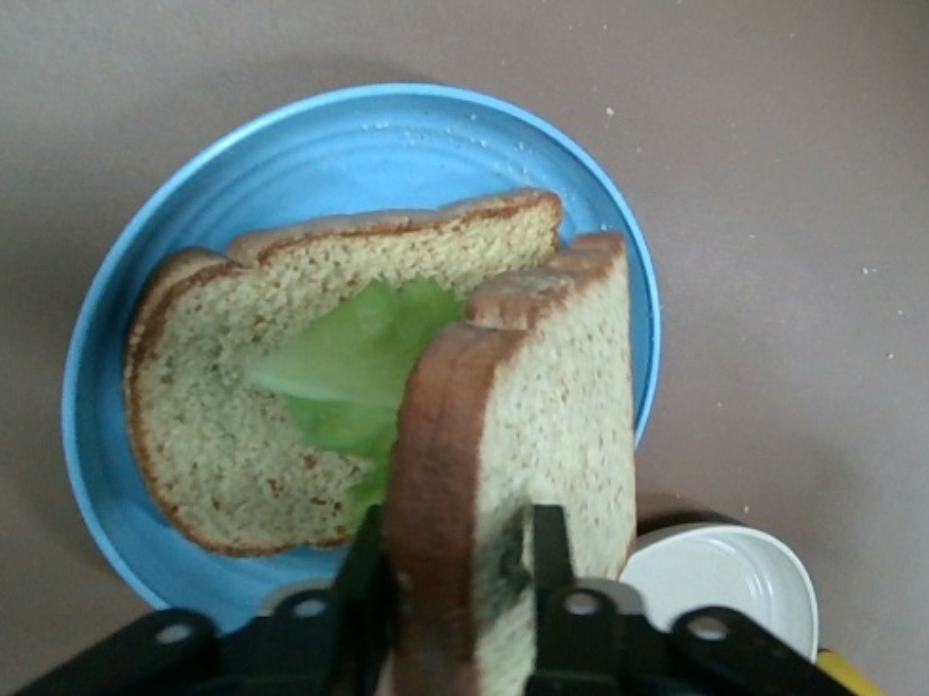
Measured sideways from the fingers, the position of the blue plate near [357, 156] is 3.9 cm left.
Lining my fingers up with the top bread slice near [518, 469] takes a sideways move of 1.2 cm right.
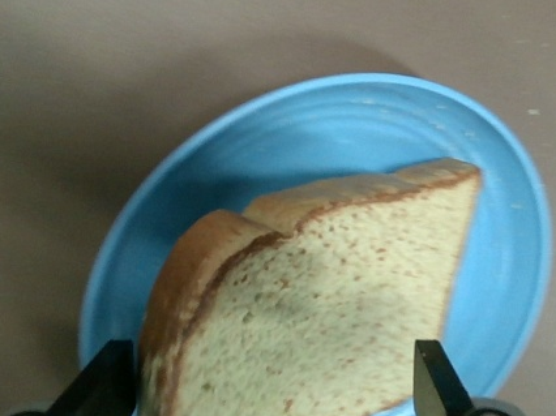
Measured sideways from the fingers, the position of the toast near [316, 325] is 1.3 cm right.
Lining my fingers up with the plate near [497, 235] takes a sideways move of 9.7 cm right.
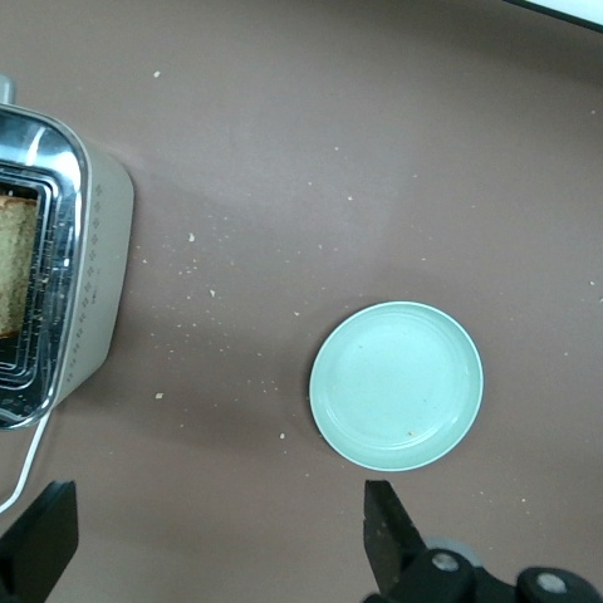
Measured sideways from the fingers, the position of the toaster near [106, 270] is 12.5 cm left.
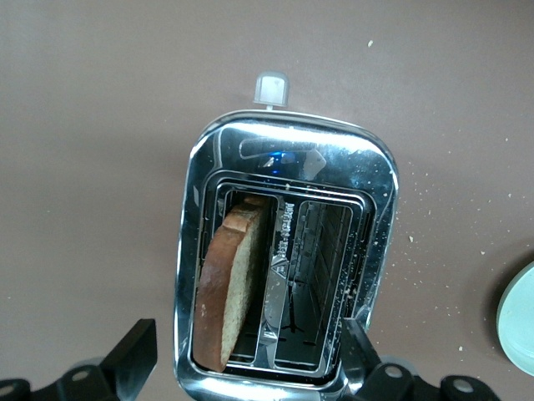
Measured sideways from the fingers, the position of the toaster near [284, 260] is 2.0 cm right.
